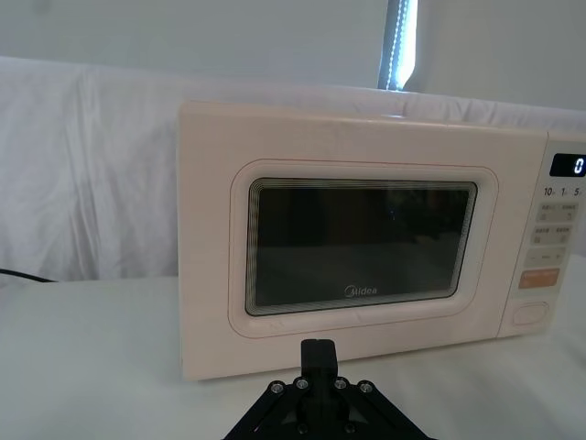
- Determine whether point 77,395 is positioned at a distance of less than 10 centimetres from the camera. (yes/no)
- no
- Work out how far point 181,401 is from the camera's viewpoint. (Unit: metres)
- Looks like 0.312 metres.
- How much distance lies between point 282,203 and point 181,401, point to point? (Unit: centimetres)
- roughly 19.3 centimetres
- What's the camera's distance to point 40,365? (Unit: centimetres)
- Depth: 34.3 centimetres.
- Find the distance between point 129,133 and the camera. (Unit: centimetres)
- 54.4 centimetres.
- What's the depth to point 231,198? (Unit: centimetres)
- Depth: 27.5 centimetres.
